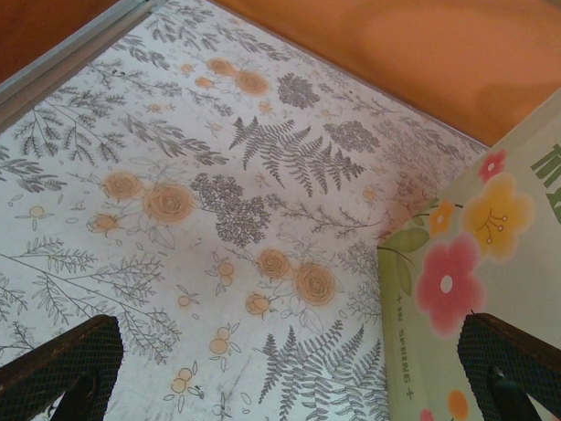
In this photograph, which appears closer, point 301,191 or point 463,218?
point 463,218

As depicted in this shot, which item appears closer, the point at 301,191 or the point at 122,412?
the point at 122,412

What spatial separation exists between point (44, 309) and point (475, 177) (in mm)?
312

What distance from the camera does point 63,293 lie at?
25.0cm

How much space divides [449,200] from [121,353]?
0.249 metres

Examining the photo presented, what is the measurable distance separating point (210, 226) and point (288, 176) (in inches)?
4.01

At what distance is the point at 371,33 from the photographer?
0.491m

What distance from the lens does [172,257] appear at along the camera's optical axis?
0.946 feet

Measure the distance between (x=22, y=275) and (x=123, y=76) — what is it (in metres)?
0.221

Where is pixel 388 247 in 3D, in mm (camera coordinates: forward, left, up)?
(339, -103, -35)

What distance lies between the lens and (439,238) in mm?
269

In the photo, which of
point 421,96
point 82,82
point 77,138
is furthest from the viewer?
point 421,96

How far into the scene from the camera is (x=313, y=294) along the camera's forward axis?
31.1 cm

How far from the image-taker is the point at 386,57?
0.510m

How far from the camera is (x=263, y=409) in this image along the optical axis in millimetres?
252

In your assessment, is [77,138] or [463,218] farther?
[77,138]

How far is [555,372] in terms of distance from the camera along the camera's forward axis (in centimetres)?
6.2

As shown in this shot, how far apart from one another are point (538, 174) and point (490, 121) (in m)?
0.388

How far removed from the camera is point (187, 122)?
0.364 meters

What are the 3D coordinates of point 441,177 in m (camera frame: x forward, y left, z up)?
(0.451, -0.205, 0.042)

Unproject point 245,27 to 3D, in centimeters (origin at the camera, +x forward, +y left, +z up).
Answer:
(47.9, 4.8, 24.7)

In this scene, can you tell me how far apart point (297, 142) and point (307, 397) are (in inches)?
9.99

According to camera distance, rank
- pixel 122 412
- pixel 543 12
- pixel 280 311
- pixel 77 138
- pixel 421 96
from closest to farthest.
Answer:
pixel 122 412 < pixel 280 311 < pixel 77 138 < pixel 543 12 < pixel 421 96
